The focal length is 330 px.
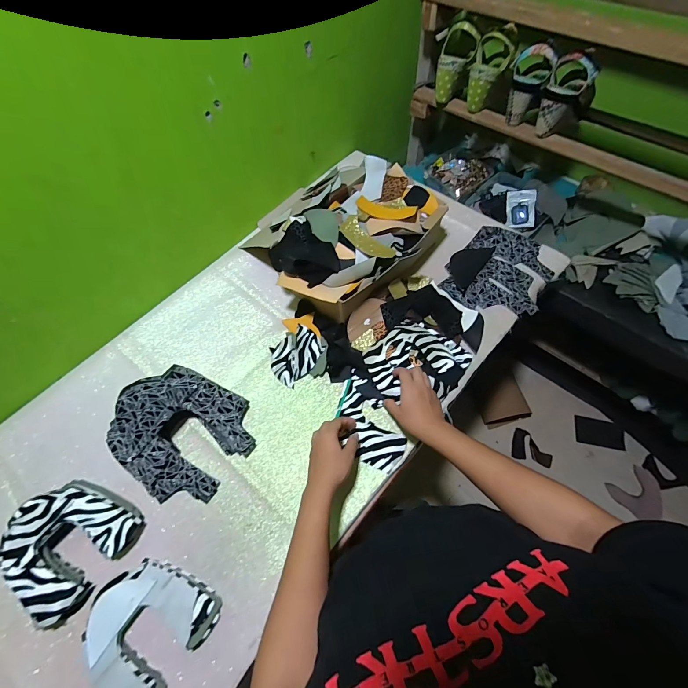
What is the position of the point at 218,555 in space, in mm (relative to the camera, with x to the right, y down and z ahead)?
(-194, 327, 513)

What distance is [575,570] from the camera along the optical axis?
0.707ft

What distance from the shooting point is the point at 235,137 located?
0.635 meters

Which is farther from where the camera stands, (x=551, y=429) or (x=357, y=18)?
(x=551, y=429)

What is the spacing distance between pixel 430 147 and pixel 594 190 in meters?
0.556

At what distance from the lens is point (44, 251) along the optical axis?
543mm

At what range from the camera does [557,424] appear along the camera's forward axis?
4.246 ft

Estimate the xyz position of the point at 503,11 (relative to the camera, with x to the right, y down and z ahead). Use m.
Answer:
(0.306, -0.641, 0.639)

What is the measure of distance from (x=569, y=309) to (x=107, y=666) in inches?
43.93

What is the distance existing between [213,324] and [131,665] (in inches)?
21.19

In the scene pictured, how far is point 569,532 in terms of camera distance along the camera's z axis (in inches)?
12.75

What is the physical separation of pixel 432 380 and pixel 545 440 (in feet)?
3.159

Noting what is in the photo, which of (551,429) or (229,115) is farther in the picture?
(551,429)

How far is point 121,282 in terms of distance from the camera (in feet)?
2.174

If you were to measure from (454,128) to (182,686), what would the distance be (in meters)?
1.512

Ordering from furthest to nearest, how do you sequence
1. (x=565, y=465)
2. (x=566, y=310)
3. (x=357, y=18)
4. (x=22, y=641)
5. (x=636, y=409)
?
(x=565, y=465) → (x=636, y=409) → (x=566, y=310) → (x=357, y=18) → (x=22, y=641)

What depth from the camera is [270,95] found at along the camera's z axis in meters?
0.640

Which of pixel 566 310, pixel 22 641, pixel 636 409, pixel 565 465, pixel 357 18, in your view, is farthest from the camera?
pixel 565 465

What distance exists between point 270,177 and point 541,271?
634 mm

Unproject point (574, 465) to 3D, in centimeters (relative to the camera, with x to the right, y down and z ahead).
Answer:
(85.1, 44.8, 122.5)

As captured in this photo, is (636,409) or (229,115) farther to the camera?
(636,409)

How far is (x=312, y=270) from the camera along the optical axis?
0.571 meters

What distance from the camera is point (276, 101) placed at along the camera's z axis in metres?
0.658
